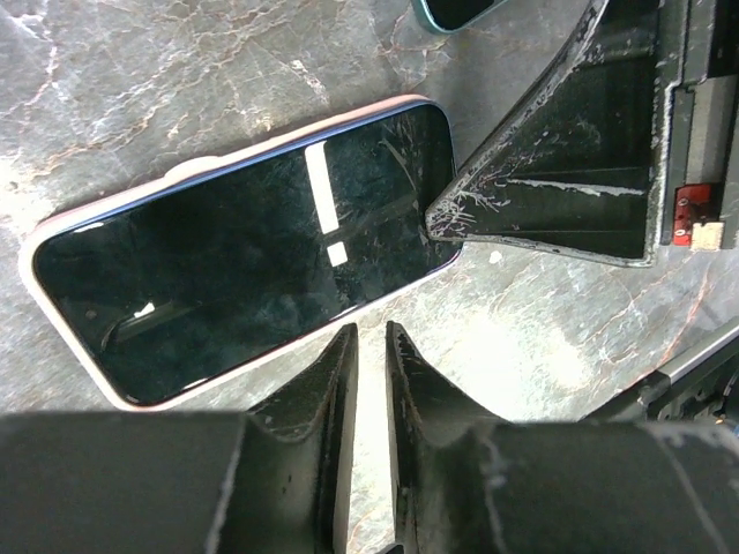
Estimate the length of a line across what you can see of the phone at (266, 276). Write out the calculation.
Physical size ≈ 7.5 cm
Opposite edges: (217, 157), (295, 344)
Size in the image = √((295 − 217)² + (344 − 157)²) = 203 px
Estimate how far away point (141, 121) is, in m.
0.14
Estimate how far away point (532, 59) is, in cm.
19.9
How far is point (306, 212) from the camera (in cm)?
16.1
